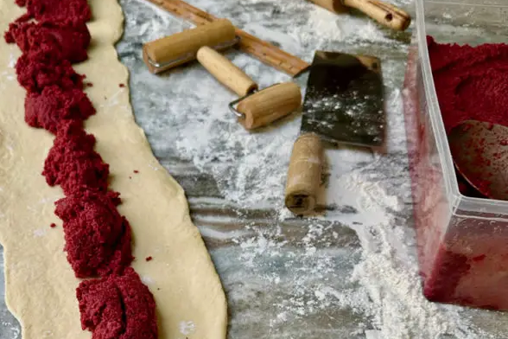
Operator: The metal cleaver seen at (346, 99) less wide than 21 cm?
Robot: yes
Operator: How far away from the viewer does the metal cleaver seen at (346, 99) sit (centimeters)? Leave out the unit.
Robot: 129.8
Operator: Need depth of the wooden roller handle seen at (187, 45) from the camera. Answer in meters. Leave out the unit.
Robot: 1.357
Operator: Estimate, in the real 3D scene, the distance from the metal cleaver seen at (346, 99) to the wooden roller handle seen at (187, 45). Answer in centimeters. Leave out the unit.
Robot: 23.5
